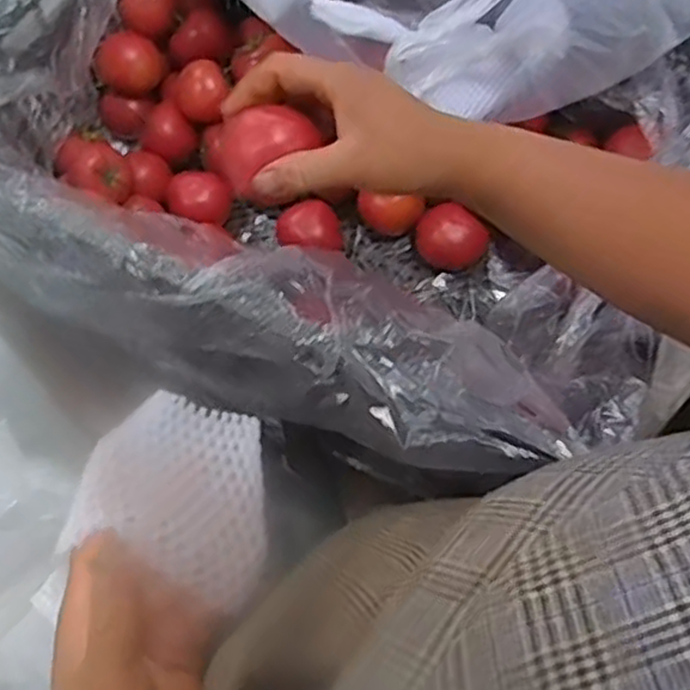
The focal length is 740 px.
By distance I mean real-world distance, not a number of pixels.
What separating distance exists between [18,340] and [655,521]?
0.476 metres

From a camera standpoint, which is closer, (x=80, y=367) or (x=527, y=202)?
(x=527, y=202)

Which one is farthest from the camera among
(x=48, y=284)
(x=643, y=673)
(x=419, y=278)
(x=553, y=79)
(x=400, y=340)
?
(x=419, y=278)

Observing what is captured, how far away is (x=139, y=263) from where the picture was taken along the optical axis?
1.626 feet

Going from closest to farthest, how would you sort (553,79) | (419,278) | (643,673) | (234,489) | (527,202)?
(643,673)
(234,489)
(527,202)
(553,79)
(419,278)

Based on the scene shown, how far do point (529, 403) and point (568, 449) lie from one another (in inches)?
1.45

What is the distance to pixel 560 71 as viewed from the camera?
606 mm

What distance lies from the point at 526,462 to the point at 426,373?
77 millimetres

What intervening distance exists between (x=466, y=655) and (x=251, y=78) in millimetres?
313

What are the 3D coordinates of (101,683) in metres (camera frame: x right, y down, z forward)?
(-0.095, 0.130, 0.292)

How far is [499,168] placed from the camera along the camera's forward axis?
41.4cm

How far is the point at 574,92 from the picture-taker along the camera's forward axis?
2.095 feet

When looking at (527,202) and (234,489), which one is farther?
(527,202)

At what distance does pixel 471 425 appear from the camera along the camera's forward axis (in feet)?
1.447

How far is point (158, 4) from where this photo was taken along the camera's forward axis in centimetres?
73.8

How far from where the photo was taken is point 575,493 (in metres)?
0.298

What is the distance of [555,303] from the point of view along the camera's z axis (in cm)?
62.4

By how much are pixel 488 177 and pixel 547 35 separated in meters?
0.225

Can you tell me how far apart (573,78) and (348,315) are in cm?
31.5

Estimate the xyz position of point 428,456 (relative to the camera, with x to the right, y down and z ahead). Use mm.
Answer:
(50, 66, 455)

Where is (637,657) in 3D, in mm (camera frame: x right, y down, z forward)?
(85, 90, 228)

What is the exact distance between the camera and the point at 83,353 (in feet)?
1.784

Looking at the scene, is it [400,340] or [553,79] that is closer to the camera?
[400,340]
